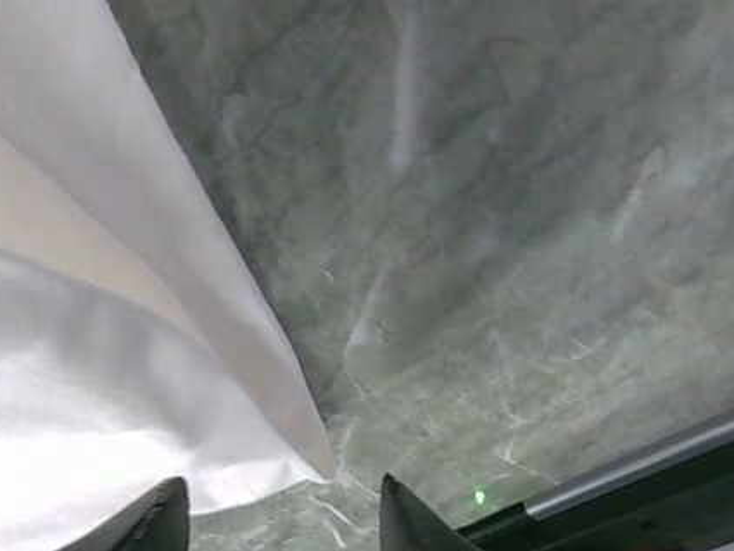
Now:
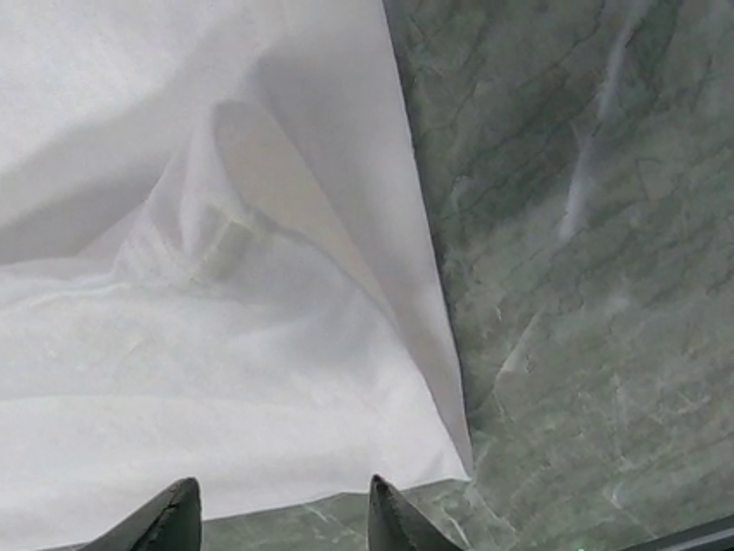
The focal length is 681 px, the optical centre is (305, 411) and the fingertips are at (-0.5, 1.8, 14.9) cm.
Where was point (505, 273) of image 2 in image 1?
[327, 225]
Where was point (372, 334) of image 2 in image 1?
[150, 347]
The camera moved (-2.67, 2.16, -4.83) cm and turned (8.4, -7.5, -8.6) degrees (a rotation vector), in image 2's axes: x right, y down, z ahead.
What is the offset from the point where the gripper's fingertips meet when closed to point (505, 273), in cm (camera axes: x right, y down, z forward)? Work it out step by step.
Same point in image 1: (327, 225)
Lens distortion: small
With the camera's turn undone = (327, 225) rotated by (-8.4, 7.5, 8.6) degrees = (435, 339)
Shift in x = 435 − 505 = -70 px
Pixels from centre = 435 − 305 = 130 px
Depth = (focal length × move right − pixels from centre × move ahead) / shift = (681 × (-2.67) − 130 × (-4.83)) / (-70) = (-1818.27 − (-627.9)) / (-70) = -1190.37 / (-70) = 17.0 cm
Right of the camera = (x − centre x) × depth / focal length = (505 − 305) × 17.0 / 681 = 5.0 cm
Down from the camera = (y − centre y) × depth / focal length = (273 − 411) × 17.0 / 681 = -3.4 cm
From the fingertips = (right, down, depth) − fingertips = (5.0, -3.4, 17.0) − (-0.5, 1.8, 14.9) = (5.5, -5.2, 2.1) cm
Would the fingertips close on that exact spot? no
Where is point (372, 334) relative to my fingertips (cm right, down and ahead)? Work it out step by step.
Same point in image 1: (150, 347)
Lens distortion: small
With the camera's turn undone = (150, 347) rotated by (-8.4, 7.5, 8.6) degrees = (245, 432)
Shift in x = 245 − 372 = -127 px
Pixels from centre = 245 − 305 = -60 px
Depth = (focal length × move right − pixels from centre × move ahead) / shift = (681 × (-2.67) − (-60) × (-4.83)) / (-127) = (-1818.27 − 289.8) / (-127) = -2108.07 / (-127) = 16.6 cm
Right of the camera = (x − centre x) × depth / focal length = (372 − 305) × 16.6 / 681 = 1.6 cm
Down from the camera = (y − centre y) × depth / focal length = (334 − 411) × 16.6 / 681 = -1.9 cm
From the fingertips = (right, down, depth) − fingertips = (1.6, -1.9, 16.6) − (-0.5, 1.8, 14.9) = (2.1, -3.7, 1.7) cm
Would the fingertips close on that exact spot? no
